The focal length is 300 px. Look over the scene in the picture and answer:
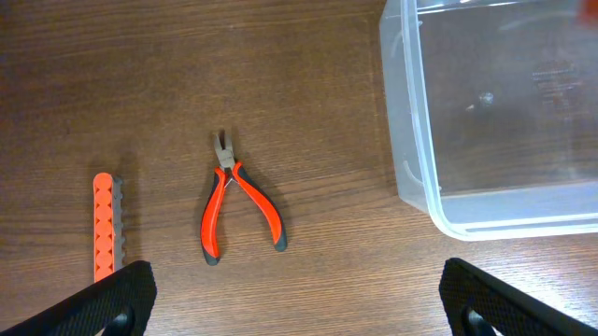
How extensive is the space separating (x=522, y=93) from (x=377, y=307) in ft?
0.732

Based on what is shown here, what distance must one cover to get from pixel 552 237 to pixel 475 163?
92mm

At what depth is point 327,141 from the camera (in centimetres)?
26.3

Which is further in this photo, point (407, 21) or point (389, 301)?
point (389, 301)

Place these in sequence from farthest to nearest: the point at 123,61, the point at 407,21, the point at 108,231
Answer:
the point at 123,61 → the point at 108,231 → the point at 407,21

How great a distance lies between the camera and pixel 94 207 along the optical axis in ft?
0.798

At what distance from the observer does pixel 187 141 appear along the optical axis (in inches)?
10.44

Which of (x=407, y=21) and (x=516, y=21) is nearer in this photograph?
(x=407, y=21)

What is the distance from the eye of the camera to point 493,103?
260 millimetres

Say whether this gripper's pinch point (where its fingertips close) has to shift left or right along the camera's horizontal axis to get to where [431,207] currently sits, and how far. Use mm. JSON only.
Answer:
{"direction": "right", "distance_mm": 72}

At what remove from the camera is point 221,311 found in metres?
0.262

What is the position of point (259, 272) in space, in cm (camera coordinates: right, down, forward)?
(-3.5, 8.9, 26.2)

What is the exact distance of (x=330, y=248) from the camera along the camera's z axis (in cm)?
26.1

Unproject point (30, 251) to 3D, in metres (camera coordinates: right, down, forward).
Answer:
(-0.239, 0.074, 0.266)

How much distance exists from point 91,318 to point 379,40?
27.1 cm

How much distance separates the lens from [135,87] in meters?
0.267

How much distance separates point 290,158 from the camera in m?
0.263

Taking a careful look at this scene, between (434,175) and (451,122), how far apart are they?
0.402ft

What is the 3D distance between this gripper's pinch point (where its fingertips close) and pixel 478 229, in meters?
0.130

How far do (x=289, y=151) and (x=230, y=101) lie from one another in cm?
6.8

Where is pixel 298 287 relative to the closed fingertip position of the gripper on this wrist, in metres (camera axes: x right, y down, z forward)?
(-0.001, 0.068, 0.165)

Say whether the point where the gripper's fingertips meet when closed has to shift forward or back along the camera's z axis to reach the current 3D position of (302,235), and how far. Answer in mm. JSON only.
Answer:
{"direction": "forward", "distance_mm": 166}

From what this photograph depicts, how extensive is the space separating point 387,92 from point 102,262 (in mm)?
274

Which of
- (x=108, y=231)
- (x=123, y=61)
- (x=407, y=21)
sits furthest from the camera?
(x=123, y=61)

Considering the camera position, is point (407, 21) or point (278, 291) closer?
point (407, 21)

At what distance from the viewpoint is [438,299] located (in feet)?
0.847

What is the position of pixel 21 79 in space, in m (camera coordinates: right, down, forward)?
(-0.249, -0.080, 0.269)
